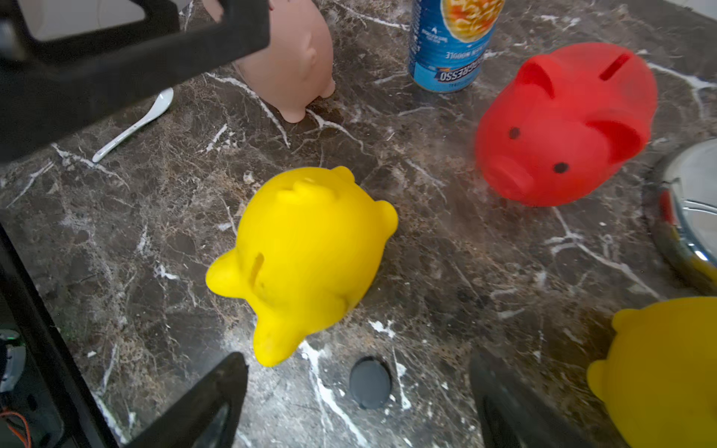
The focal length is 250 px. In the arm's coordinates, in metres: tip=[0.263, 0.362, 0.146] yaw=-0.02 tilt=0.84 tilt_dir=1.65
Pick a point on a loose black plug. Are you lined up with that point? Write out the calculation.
Loose black plug: at (370, 382)
Going straight down, the gripper lands at: (374, 344)
Offset right in the image ≈ -0.004 m
Offset up in the image ≈ -0.026 m
Image right, in the arm's axes = (cos(yaw), sin(yaw)) = (cos(-0.02), sin(-0.02)) = (1.000, -0.020)
Image up, in the arm's axes = (-sin(yaw), cos(yaw)) = (0.020, 1.000)
Move = offset right × image right + offset up × image up = -0.004 × (1.000, -0.020) + (-0.026) × (0.020, 1.000) = (-0.005, -0.026) m
New position = tip + move = (0.263, 0.362) + (-0.005, -0.026) = (0.258, 0.336) m
Length of the move = √((-0.005)² + (-0.026)²) = 0.026 m
Lined up (within 0.02 m)? 0.026 ≥ 0.02, so no
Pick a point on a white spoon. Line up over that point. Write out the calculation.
White spoon: at (136, 123)
Going straight down, the gripper lands at: (374, 344)
Offset right in the image ≈ -0.298 m
Offset up in the image ≈ 0.234 m
Image right, in the arm's axes = (cos(yaw), sin(yaw)) = (cos(-0.02), sin(-0.02)) = (1.000, -0.020)
Image up, in the arm's axes = (-sin(yaw), cos(yaw)) = (0.020, 1.000)
Move = offset right × image right + offset up × image up = -0.298 × (1.000, -0.020) + 0.234 × (0.020, 1.000) = (-0.293, 0.240) m
New position = tip + move = (0.263, 0.362) + (-0.293, 0.240) = (-0.030, 0.602) m
Length of the move = √((-0.293)² + 0.240²) = 0.379 m
Lined up to begin with (within 0.02 m)? 0.379 ≥ 0.02, so no
